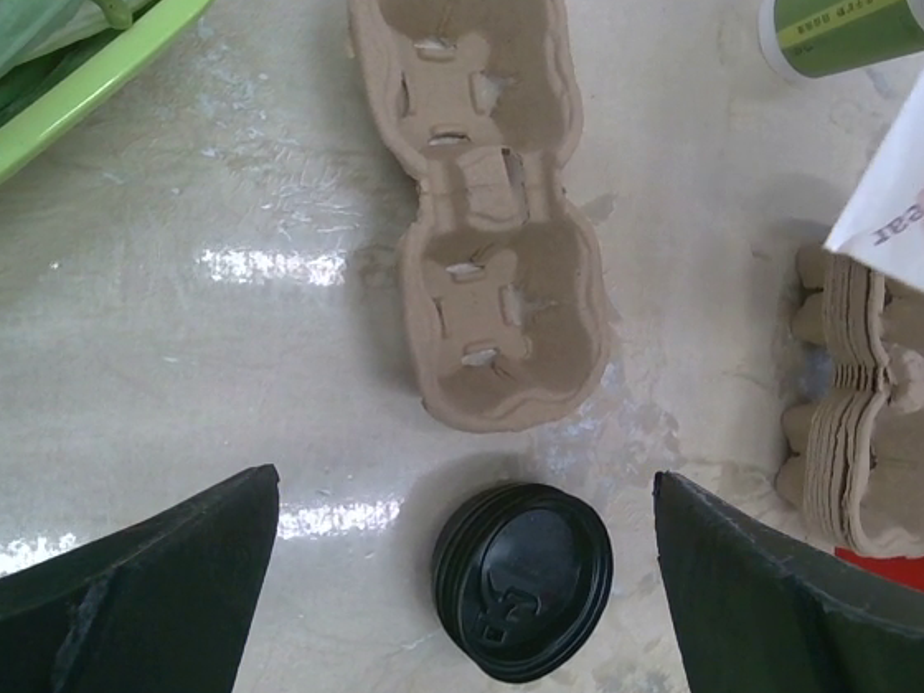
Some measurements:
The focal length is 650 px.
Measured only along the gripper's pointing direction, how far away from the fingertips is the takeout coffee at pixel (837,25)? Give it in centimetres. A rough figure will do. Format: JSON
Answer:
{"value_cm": 30}
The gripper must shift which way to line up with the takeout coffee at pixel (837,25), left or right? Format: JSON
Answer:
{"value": "right"}
